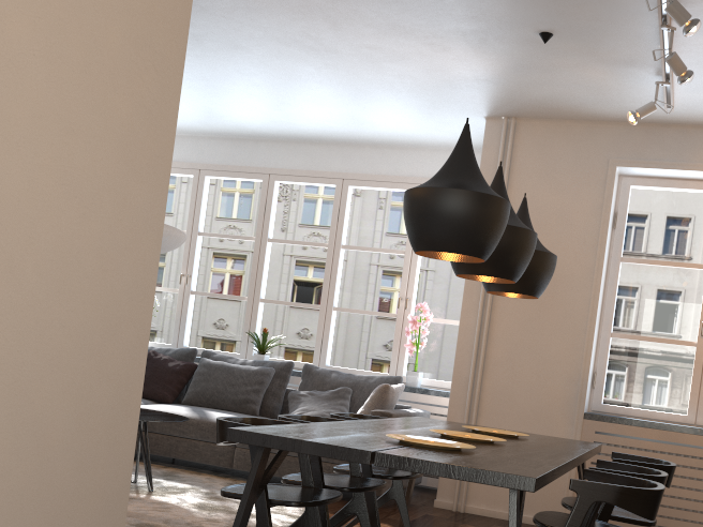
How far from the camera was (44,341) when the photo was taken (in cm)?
143

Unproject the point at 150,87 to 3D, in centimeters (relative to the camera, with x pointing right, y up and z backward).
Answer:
(-34, 30, -165)

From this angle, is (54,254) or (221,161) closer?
(54,254)

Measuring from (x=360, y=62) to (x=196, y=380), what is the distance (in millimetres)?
2892

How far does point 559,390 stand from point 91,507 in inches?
205

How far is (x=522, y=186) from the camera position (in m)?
6.69

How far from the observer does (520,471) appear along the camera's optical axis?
9.99 feet

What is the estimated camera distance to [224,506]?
547cm

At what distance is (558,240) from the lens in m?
6.55

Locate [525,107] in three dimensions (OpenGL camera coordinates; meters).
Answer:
(1.17, 1.03, -6.48)

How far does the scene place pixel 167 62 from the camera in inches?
66.9

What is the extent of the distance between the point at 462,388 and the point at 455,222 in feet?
10.9

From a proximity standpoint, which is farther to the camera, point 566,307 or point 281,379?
point 281,379

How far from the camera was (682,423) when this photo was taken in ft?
20.8

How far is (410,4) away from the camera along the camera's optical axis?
4965 millimetres

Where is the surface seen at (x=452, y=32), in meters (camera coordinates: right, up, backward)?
(0.55, 1.24, -5.27)

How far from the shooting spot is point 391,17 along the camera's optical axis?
17.0ft

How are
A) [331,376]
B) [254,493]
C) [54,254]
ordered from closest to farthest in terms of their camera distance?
[54,254] → [254,493] → [331,376]

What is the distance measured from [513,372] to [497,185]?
250 cm

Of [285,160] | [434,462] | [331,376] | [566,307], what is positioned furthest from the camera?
[285,160]

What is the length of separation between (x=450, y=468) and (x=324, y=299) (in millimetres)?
5123

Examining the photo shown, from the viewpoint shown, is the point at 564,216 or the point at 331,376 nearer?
the point at 564,216

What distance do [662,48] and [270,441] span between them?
309 cm
